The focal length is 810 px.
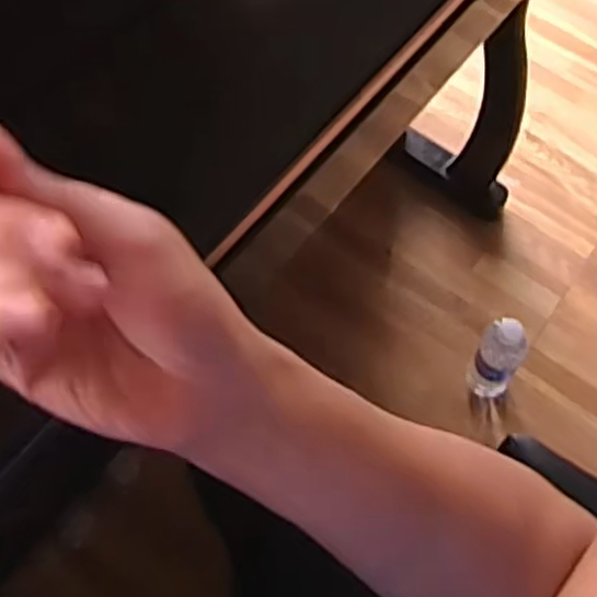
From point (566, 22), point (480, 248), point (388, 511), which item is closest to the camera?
point (388, 511)

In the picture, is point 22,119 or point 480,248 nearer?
point 22,119

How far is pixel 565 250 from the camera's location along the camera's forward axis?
4.332ft

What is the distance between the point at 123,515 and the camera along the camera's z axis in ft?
4.051

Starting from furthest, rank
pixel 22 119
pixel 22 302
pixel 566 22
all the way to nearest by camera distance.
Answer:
1. pixel 566 22
2. pixel 22 119
3. pixel 22 302

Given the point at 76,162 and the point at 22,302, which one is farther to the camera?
the point at 76,162

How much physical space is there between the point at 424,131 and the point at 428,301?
285 mm

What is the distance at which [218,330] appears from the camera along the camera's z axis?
31.5 cm

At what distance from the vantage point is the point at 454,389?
1.225 m

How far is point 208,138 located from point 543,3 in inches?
44.50

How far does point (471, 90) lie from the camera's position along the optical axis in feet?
4.138

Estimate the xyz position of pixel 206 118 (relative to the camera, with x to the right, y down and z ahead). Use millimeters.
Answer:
(-71, -144, 644)

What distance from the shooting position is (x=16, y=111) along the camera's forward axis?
0.566m

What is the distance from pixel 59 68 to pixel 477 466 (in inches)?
15.37

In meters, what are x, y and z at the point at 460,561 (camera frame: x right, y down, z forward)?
(0.081, 0.128, 0.408)

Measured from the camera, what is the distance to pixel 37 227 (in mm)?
265

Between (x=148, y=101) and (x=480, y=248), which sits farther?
(x=480, y=248)

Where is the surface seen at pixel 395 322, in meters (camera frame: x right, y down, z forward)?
(0.158, 0.035, 1.288)

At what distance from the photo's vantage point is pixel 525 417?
4.021ft

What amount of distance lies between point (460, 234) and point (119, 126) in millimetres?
835

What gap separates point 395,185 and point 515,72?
14.05 inches

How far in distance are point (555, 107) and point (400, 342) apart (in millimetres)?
537

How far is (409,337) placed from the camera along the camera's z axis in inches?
50.12
